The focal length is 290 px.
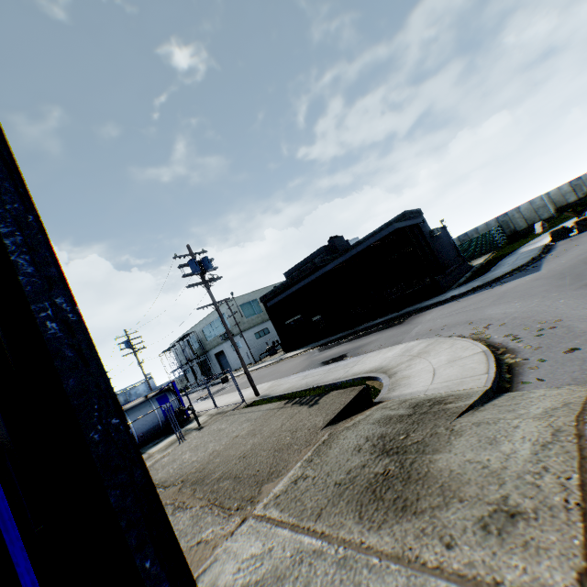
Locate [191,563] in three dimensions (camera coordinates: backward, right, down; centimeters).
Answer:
(-424, -148, 390)

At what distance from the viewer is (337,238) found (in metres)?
31.6

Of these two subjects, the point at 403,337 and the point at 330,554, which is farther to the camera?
the point at 403,337

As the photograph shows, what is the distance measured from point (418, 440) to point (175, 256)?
16.1m

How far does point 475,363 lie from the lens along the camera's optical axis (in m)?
7.36

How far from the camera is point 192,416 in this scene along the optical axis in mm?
21562

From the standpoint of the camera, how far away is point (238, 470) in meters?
6.67

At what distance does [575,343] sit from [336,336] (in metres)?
21.0

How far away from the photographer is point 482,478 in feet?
10.6

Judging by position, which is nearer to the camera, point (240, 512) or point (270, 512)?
point (270, 512)

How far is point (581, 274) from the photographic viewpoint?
10836 millimetres

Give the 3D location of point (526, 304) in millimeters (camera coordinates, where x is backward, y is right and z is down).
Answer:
(-10469, 8326, 409)

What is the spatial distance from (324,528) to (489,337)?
26.7 ft

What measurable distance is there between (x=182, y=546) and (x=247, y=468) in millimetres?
1943

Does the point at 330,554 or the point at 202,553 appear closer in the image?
the point at 330,554

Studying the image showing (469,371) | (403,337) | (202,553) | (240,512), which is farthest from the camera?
(403,337)

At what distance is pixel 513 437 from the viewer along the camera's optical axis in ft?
11.8

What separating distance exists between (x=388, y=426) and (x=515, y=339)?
5287 mm

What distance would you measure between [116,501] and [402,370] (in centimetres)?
917

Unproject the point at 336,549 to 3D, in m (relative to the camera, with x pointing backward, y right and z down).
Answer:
(-3.25, 0.47, 2.84)

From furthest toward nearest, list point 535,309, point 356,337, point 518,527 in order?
point 356,337 → point 535,309 → point 518,527

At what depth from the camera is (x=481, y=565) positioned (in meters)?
2.41

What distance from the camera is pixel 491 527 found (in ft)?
8.75
